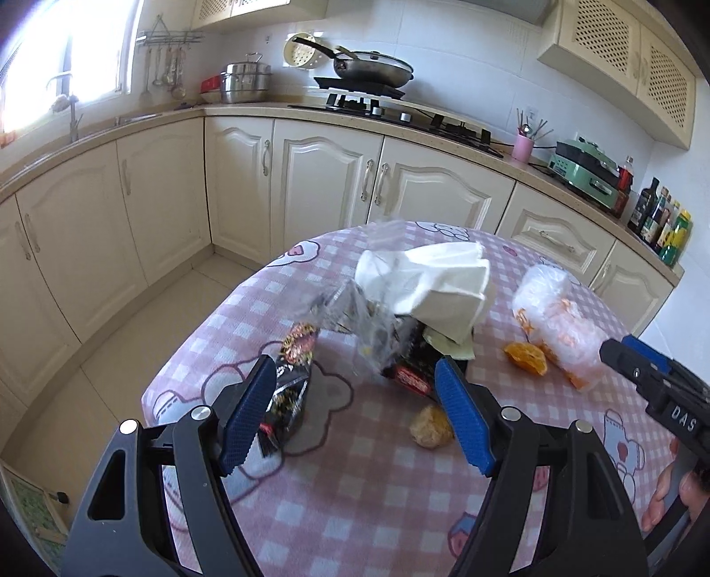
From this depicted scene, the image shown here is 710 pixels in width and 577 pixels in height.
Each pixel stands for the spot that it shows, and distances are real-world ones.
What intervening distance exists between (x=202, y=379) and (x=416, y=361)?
0.434 feet

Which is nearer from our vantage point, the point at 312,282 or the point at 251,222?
the point at 312,282

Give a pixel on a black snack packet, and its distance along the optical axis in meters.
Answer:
[293,382], 0.127 meters

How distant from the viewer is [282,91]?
1.222 meters

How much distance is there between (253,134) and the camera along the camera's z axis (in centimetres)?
86.5

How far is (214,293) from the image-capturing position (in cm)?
115.1

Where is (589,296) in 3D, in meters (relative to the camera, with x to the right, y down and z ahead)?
(0.349, 0.010, 0.298)

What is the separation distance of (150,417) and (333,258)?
205 millimetres

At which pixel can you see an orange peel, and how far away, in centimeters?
(526, 357), 18.5 centimeters

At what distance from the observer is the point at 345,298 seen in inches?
5.93

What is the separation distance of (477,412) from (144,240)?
1.245 m

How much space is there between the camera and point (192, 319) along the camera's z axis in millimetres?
1011

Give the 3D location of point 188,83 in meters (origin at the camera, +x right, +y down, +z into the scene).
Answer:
(-1.010, -1.248, 1.066)

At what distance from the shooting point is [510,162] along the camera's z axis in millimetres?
679

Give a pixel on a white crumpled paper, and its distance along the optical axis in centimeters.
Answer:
(435, 284), 15.8 centimeters

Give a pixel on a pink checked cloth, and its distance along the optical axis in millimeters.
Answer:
[377,511], 103 millimeters

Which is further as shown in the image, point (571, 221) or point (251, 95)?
point (251, 95)

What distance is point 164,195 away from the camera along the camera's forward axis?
893 millimetres

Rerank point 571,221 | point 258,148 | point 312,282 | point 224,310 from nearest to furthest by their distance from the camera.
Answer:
point 224,310, point 312,282, point 571,221, point 258,148

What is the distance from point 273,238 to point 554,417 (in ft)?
3.732

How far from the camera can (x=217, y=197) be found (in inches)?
44.00
